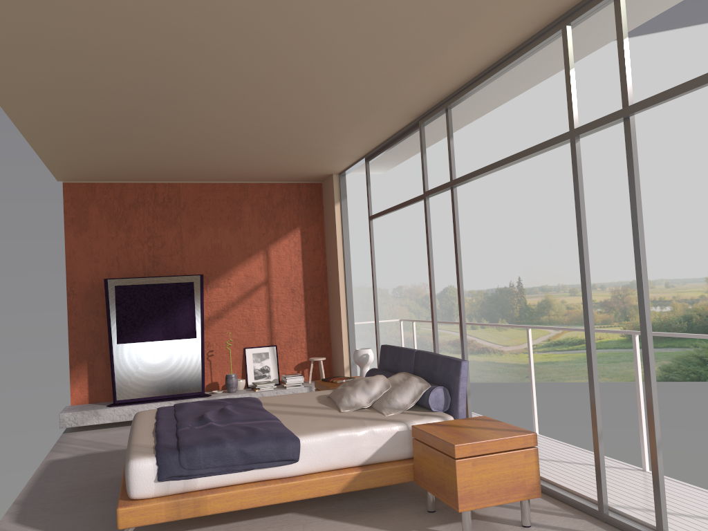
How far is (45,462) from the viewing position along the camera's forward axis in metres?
6.05

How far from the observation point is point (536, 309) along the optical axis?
23.7 metres

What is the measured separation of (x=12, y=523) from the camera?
4.33 meters

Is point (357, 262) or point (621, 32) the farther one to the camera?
point (357, 262)

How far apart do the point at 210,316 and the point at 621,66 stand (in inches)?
249

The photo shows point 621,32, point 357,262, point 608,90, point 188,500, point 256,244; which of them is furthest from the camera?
point 357,262

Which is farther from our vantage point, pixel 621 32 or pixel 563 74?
pixel 563 74

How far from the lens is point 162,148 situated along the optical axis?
6.61m

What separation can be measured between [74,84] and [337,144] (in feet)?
9.84

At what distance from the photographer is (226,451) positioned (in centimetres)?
382

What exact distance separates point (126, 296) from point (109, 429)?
1.63 m

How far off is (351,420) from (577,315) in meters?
20.6

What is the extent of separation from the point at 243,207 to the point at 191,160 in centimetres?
154

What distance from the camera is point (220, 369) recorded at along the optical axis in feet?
27.6

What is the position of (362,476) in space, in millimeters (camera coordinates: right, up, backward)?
(57, -1393, -4056)

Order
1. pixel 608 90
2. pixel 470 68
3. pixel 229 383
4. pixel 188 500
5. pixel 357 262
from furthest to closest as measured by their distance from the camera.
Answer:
pixel 357 262
pixel 608 90
pixel 229 383
pixel 470 68
pixel 188 500

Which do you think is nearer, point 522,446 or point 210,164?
point 522,446

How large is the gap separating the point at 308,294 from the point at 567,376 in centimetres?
1727

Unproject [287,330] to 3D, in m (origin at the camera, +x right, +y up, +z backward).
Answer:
(-0.95, -0.93, -8.75)

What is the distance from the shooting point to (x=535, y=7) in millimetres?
3760

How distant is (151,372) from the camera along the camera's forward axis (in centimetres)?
771

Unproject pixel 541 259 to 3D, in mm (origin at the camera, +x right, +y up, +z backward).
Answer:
(7259, 227, -23710)

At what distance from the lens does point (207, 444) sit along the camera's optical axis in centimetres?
384
